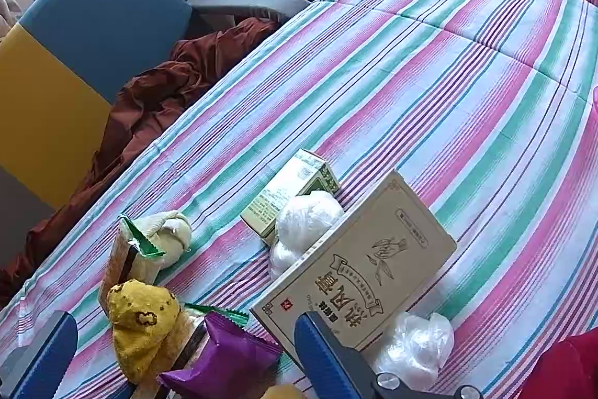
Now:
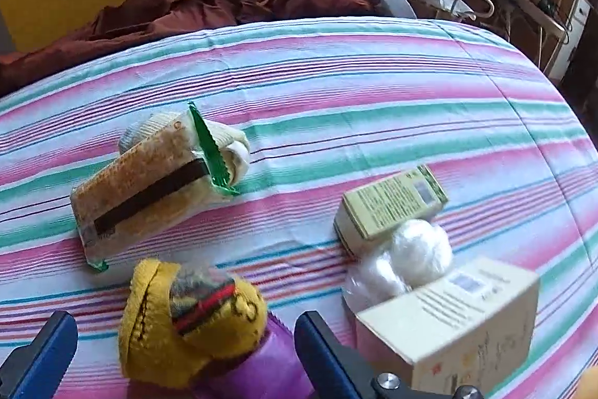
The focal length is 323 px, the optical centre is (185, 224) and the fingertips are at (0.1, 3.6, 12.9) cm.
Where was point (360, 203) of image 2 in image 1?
[251, 214]
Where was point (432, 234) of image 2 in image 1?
[306, 202]
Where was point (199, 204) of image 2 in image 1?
[149, 271]
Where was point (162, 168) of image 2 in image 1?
[122, 260]
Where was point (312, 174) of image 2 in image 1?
[239, 209]
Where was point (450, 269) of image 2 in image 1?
[337, 218]
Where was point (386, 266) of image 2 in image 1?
[281, 247]
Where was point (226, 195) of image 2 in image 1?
[158, 259]
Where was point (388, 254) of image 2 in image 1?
[278, 238]
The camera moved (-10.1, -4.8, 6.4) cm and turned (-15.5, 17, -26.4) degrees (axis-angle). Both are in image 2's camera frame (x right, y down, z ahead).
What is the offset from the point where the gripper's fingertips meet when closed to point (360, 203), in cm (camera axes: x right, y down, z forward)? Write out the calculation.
Same point in image 1: (251, 214)
Lens distortion: too large to triangulate
Depth by eye ≈ 15.8 cm
Right of the camera ≈ 9.6 cm
Down from the camera ≈ -1.2 cm
Offset = (right, down, depth) - fingertips = (9.6, -1.2, 15.8) - (0.1, 3.6, 12.9) = (9.5, -4.8, 2.9) cm
Is that point where the fingertips would close? no
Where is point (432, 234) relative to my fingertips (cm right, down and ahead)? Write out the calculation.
Same point in image 1: (306, 202)
Lens distortion: too large to triangulate
Depth by eye ≈ 13.2 cm
Right of the camera ≈ 12.9 cm
Down from the camera ≈ 0.5 cm
Offset = (right, down, depth) - fingertips = (12.9, 0.5, 13.2) - (0.1, 3.6, 12.9) = (12.8, -3.1, 0.3) cm
Is that point where the fingertips would close? no
